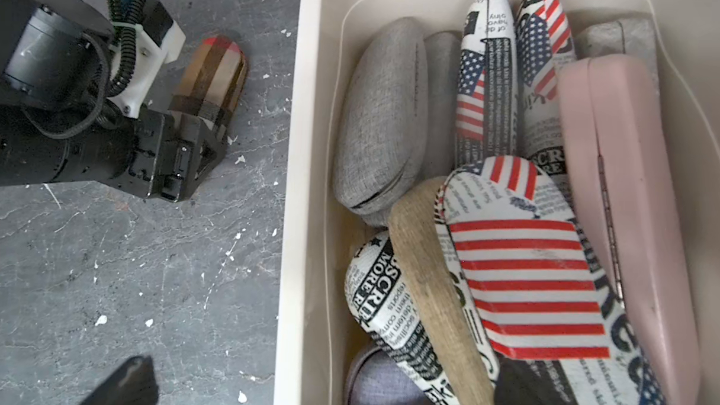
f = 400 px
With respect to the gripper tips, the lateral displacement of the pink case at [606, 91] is 12.6 cm right.
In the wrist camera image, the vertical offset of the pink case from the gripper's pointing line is 2.9 cm up.
